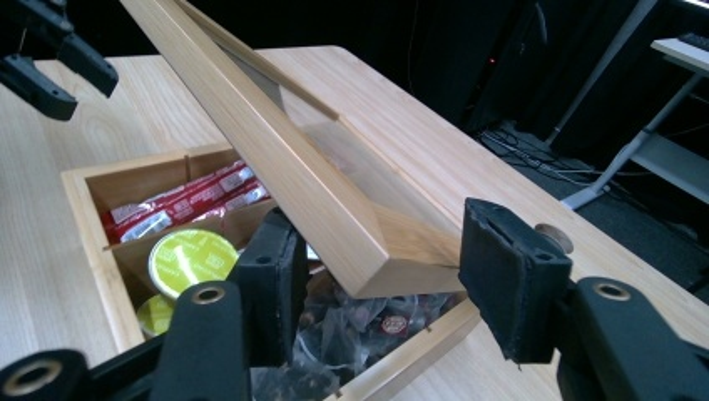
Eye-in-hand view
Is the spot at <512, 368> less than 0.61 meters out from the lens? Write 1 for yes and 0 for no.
1

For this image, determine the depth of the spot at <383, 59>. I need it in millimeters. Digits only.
1688

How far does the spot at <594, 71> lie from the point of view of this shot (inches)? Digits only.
71.4

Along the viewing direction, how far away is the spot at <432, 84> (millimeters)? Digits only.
1700

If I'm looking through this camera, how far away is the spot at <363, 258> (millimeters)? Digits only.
77

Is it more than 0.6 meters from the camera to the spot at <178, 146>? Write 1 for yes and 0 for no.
0

